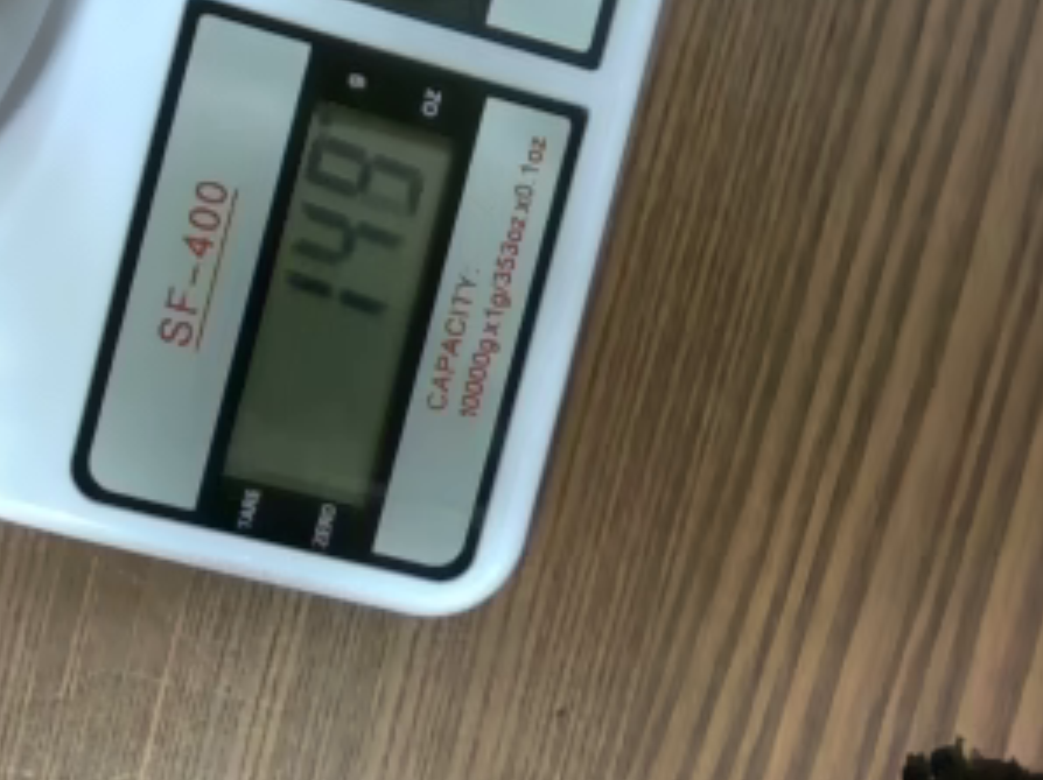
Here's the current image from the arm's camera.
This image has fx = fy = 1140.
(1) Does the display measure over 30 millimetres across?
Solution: No.
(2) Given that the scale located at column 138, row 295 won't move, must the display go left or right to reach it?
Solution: left
